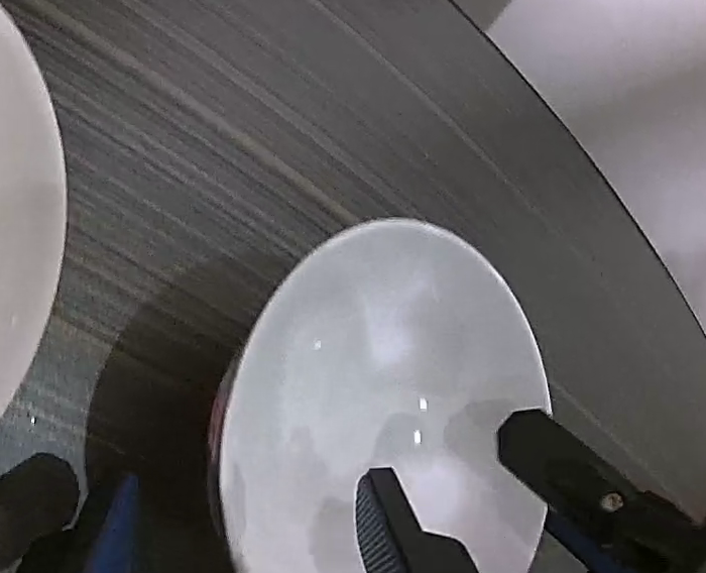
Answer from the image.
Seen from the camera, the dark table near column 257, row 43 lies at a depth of 7.6 in.
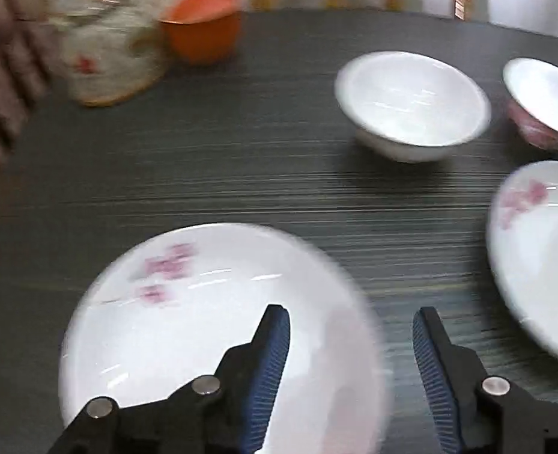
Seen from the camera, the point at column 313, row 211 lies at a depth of 10.5 in.
